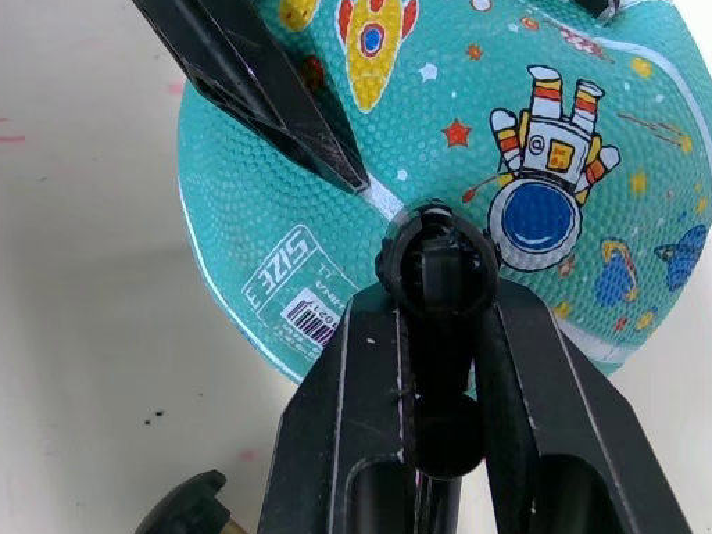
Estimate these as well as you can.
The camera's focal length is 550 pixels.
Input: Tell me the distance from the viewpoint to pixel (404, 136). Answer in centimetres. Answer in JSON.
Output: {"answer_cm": 10.6}
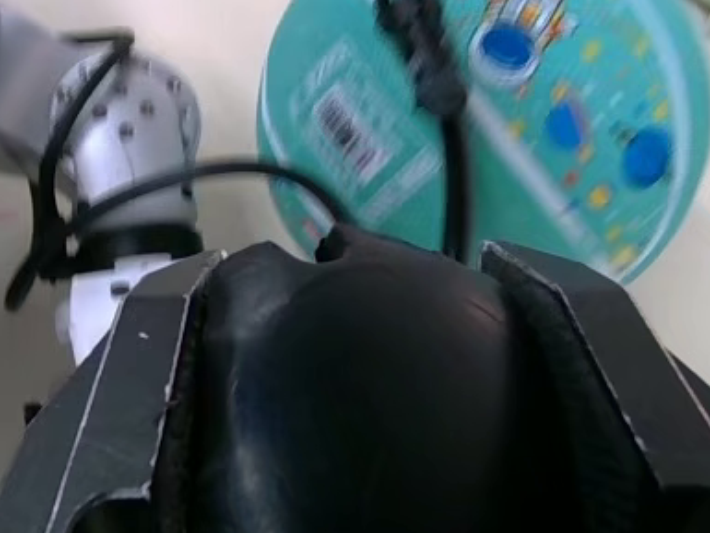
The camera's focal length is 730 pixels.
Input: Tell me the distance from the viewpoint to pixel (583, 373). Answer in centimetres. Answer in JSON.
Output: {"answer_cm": 7.0}
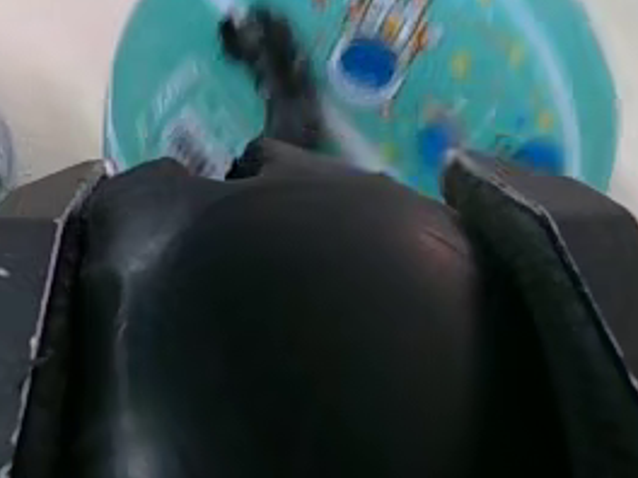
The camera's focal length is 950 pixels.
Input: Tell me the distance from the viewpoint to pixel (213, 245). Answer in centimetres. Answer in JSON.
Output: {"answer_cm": 7.2}
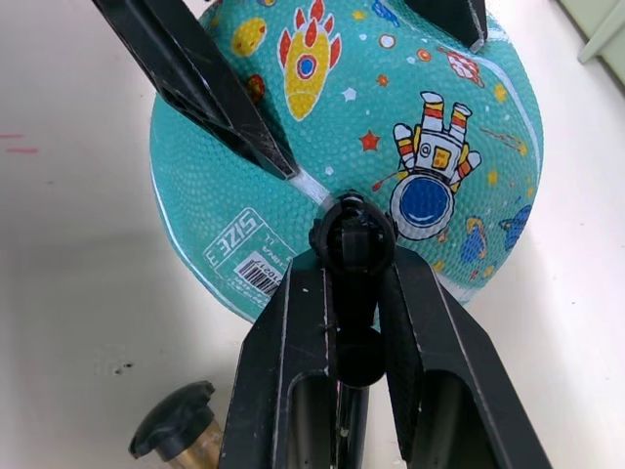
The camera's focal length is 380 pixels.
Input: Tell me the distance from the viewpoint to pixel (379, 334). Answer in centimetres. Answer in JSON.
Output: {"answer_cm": 8.4}
